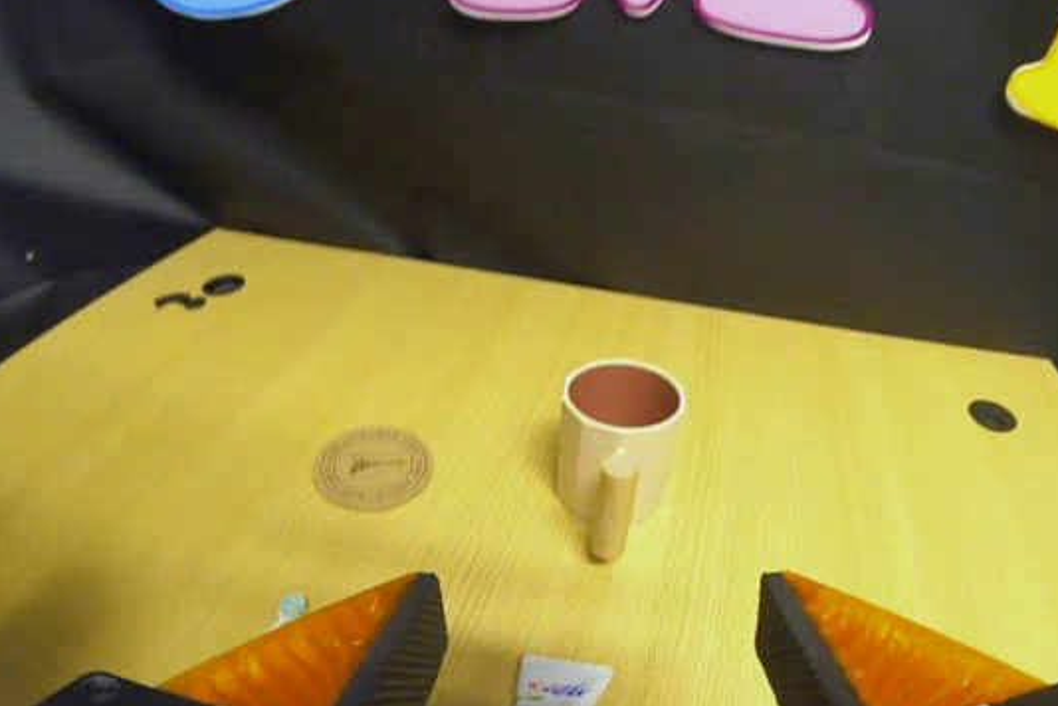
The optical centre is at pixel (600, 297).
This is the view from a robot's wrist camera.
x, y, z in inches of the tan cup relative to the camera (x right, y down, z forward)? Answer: (0.5, 2.9, 16.9)
